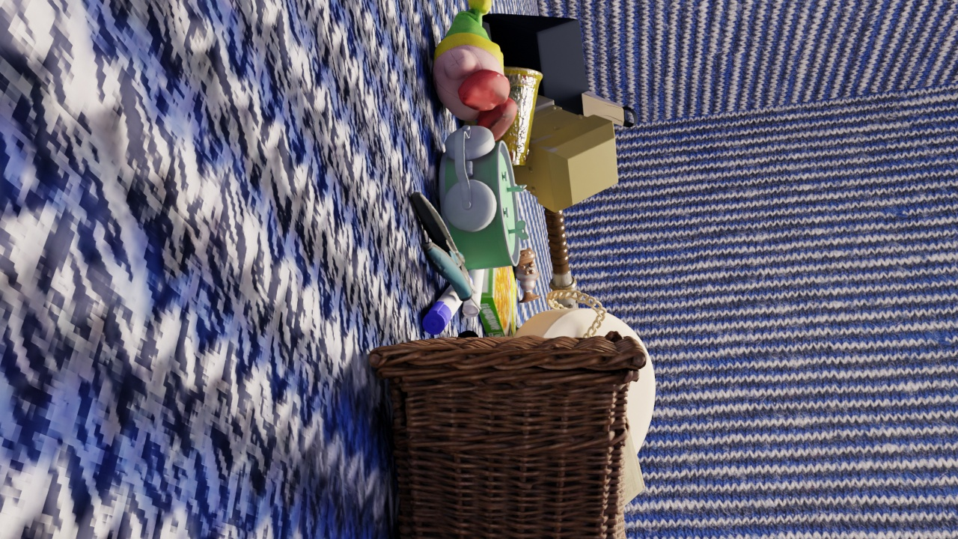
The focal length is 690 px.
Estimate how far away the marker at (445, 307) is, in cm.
60.4
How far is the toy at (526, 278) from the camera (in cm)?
117.5
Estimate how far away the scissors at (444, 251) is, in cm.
57.2
